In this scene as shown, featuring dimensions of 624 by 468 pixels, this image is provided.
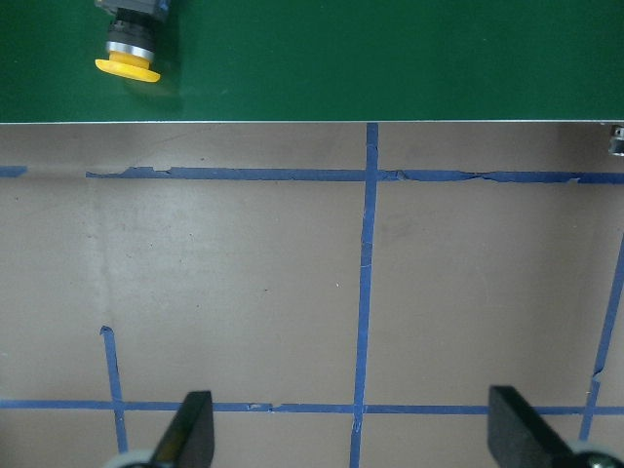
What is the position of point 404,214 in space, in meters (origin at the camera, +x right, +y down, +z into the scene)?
(0.080, -0.018, 0.405)

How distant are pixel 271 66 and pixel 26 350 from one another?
0.367 metres

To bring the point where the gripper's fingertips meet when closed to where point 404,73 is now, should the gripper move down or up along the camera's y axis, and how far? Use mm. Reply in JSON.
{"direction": "up", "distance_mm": 166}

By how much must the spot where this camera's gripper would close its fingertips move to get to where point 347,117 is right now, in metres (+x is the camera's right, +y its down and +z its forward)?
(0.011, -0.138, 0.151)

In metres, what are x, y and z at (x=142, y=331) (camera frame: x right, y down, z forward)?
(-0.165, 0.093, 0.437)

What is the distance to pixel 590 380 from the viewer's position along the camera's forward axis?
0.451 m

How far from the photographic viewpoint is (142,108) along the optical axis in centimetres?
31.1

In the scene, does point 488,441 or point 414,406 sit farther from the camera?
point 414,406

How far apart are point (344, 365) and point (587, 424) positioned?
0.262m

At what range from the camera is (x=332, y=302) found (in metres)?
0.429

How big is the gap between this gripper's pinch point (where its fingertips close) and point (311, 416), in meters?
0.330

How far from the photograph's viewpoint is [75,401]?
0.459 m

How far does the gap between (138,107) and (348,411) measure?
0.344m

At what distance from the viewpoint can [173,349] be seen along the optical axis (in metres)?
0.442

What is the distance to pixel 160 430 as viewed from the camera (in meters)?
0.468

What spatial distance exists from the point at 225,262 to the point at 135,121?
0.154 meters

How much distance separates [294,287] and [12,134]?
0.278m

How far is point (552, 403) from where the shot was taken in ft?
1.504

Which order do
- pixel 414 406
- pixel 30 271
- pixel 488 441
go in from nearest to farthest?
pixel 488 441
pixel 30 271
pixel 414 406

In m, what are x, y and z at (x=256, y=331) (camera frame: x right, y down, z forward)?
(-0.055, 0.094, 0.437)

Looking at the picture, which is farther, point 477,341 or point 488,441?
point 477,341

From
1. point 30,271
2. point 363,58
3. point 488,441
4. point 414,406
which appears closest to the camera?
point 488,441

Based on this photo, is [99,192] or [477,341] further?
[477,341]

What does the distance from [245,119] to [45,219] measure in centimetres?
22.5

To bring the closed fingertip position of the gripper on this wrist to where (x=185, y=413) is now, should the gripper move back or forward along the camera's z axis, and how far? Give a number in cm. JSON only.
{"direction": "back", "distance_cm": 3.2}

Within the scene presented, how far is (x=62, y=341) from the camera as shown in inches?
17.31

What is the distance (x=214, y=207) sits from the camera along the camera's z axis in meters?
0.403
